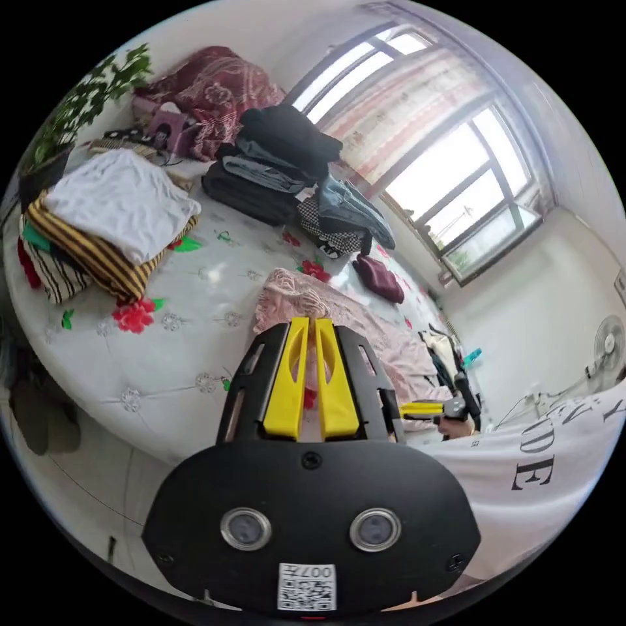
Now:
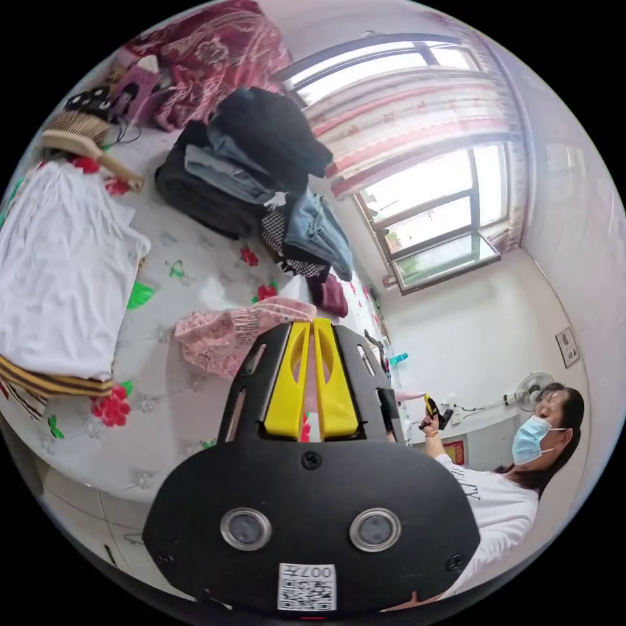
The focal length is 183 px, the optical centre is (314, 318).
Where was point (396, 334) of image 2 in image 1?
[464, 332]
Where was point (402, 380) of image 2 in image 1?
[479, 379]
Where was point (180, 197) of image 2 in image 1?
[224, 192]
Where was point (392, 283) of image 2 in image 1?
[449, 279]
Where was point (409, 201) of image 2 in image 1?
[438, 190]
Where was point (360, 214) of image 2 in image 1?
[396, 214]
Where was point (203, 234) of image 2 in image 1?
[247, 219]
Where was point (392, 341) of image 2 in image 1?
[461, 339]
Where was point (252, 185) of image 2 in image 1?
[282, 179]
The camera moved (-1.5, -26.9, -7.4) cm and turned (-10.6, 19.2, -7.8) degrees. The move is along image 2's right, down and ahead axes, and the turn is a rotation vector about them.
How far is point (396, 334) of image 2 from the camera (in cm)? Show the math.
In image 1: (464, 332)
Lens distortion: too large to triangulate
Depth ~ 293.3 cm
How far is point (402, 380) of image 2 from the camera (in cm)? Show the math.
In image 1: (479, 379)
Lens distortion: too large to triangulate
Depth ~ 259.2 cm
